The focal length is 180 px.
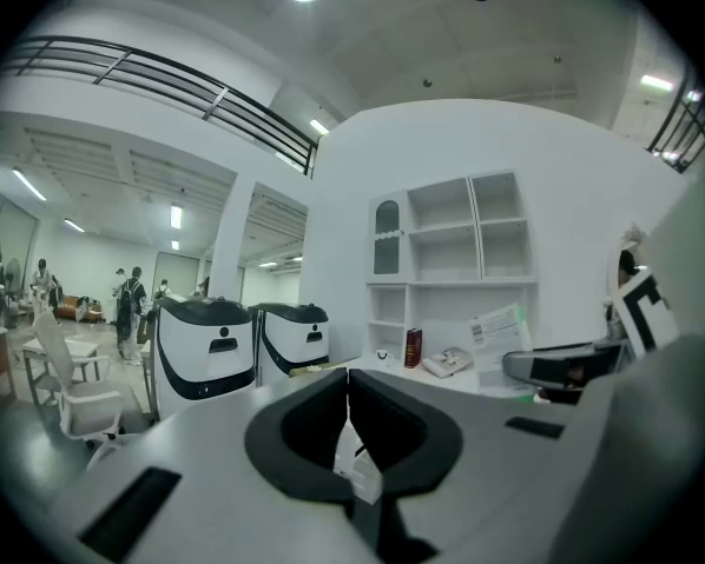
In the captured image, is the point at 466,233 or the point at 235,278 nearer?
the point at 466,233

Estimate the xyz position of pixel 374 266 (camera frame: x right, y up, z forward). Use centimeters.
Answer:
(15.0, 10.5, 121.2)

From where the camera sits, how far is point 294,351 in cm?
119.4

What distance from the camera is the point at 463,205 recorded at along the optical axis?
1.097 m

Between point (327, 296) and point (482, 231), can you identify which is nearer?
point (482, 231)

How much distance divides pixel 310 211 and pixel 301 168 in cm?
87.3

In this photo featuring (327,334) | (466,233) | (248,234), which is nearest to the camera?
(466,233)

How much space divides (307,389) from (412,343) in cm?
106.8

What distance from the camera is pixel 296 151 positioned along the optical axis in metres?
2.330

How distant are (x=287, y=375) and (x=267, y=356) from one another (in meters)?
0.211

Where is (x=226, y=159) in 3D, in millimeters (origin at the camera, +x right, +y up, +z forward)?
(-1307, 1292, 1404)

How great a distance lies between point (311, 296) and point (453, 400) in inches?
79.17

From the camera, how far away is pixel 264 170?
176.2 centimetres

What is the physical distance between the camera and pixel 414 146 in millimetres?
1383

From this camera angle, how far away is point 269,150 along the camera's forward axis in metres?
1.995

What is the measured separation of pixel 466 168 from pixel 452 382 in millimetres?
1434

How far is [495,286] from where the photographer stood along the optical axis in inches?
36.16

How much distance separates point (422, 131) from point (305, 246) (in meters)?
1.832

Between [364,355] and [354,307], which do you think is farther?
[354,307]

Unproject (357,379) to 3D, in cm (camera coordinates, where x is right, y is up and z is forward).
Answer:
(0.3, -5.5, 9.3)

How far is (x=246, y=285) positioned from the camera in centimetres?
530.0

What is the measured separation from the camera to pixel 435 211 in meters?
1.229

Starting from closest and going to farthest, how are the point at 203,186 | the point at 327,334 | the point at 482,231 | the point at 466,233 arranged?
1. the point at 482,231
2. the point at 466,233
3. the point at 327,334
4. the point at 203,186
